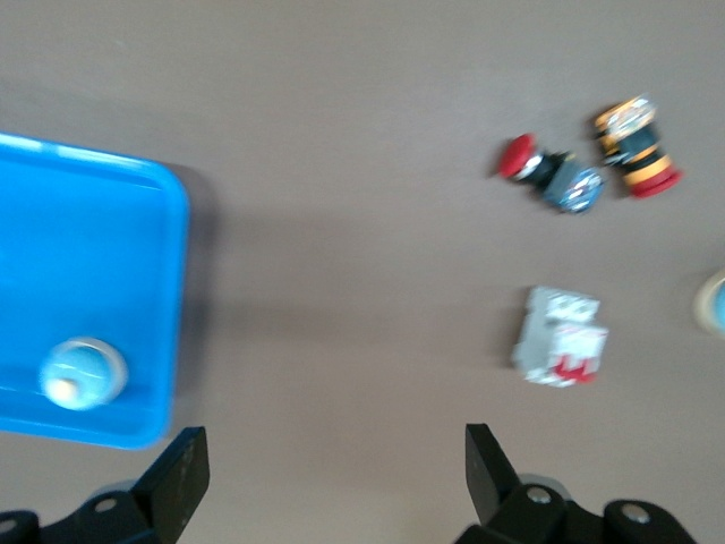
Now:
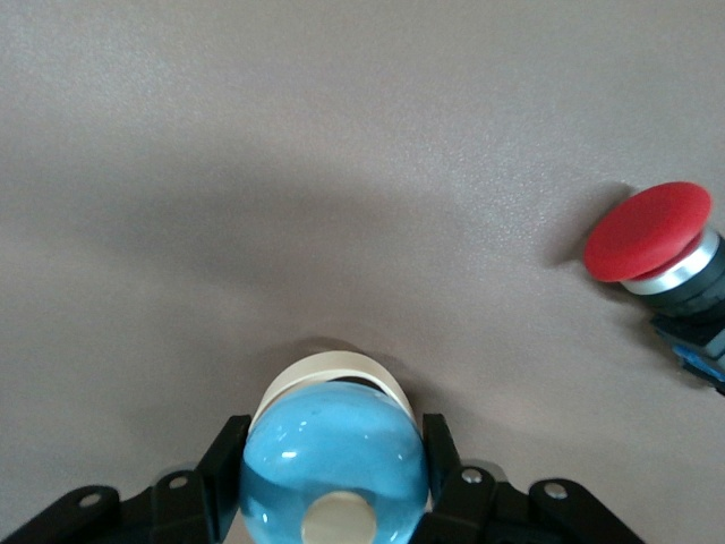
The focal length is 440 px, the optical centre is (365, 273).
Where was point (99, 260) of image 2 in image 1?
[304, 221]
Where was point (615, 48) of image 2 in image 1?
[492, 86]
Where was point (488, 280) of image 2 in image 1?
[464, 190]
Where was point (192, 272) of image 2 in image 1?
[344, 216]
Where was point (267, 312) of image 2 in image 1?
[378, 225]
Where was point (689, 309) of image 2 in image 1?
[538, 180]
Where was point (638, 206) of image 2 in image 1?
[513, 146]
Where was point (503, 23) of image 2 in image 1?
[446, 87]
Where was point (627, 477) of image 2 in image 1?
[542, 259]
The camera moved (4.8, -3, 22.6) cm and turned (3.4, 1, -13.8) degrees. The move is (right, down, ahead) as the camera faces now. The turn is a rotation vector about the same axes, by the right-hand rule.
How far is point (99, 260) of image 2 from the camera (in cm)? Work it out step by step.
Same point in image 1: (304, 221)
Lens distortion: small
With the camera's turn undone = (304, 221) rotated by (-3.4, -1, 13.8) degrees = (308, 233)
Disparity in x = 308 - 99 = 209 px
Pixels from centre = 308 - 365 = -57 px
Depth = (focal length * move right - pixels from centre * move ahead) / disparity = (440 * 4.8 - (-57) * 22.6) / 209 = (2112 - (-1288.2)) / 209 = 3400.2 / 209 = 16.3 cm
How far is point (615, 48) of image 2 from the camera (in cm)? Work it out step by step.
Same point in image 1: (492, 86)
Lens distortion: small
With the camera's turn undone = (492, 86) rotated by (-3.4, -1, 13.8) degrees = (518, 150)
Disparity in y = 150 - 48 = 102 px
Pixels from centre = 150 - 273 = -123 px
Depth = (focal length * move down - pixels from centre * move ahead) / disparity = (440 * (-3) - (-123) * 22.6) / 102 = (-1320 - (-2779.8)) / 102 = 1459.8 / 102 = 14.3 cm
